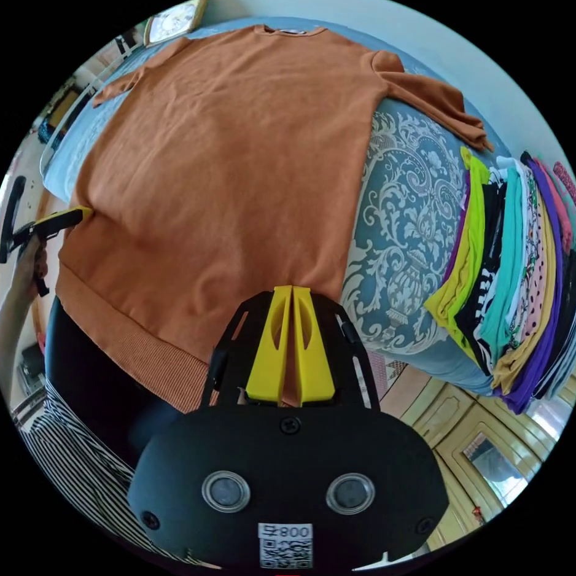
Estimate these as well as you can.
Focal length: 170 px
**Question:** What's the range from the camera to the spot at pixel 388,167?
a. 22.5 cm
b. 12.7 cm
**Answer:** a

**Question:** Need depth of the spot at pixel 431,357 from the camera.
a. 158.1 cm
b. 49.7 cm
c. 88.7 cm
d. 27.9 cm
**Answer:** d

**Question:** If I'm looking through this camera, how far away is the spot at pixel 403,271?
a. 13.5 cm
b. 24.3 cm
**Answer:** b

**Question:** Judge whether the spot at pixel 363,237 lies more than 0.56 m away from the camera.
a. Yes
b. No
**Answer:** b

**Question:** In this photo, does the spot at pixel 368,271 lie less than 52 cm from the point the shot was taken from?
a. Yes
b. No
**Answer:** a

